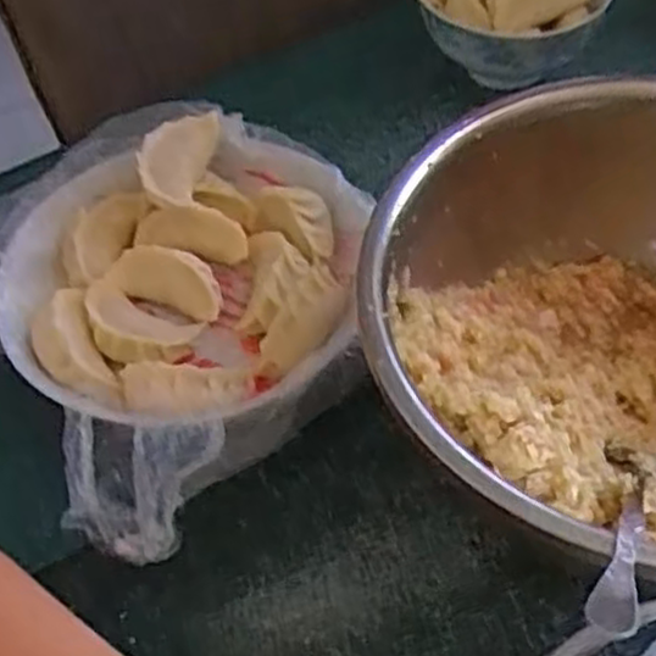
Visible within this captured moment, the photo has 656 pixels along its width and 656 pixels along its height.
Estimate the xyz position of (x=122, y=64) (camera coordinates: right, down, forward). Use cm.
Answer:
(-19.7, -25.3, 93.4)

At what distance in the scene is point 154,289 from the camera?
0.497 m

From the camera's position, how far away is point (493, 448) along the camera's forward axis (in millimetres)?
350

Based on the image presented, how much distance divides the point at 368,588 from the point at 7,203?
0.302m

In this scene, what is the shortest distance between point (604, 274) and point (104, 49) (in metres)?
0.599

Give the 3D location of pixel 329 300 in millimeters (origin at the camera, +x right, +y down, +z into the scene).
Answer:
(2, -13, 463)

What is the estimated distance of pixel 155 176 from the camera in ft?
1.708

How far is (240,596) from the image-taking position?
0.397m

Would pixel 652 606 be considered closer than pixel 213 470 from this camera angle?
Yes

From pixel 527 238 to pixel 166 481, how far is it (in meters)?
0.232

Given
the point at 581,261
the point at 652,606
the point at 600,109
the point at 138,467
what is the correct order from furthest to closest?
the point at 581,261 → the point at 600,109 → the point at 138,467 → the point at 652,606

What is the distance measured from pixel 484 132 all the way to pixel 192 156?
0.174 m

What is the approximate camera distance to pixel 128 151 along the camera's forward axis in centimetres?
52.4

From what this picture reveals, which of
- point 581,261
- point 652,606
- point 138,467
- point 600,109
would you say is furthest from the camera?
point 581,261

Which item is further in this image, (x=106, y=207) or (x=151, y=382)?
(x=106, y=207)

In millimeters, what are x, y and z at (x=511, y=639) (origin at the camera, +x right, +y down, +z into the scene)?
(81, 137, 376)

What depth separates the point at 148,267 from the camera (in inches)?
19.45

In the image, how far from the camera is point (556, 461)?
339mm

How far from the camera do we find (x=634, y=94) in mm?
429

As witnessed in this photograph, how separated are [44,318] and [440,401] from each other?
0.220m

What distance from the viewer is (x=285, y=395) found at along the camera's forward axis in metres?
0.425

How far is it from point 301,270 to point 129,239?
4.26 inches

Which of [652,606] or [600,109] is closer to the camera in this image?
[652,606]
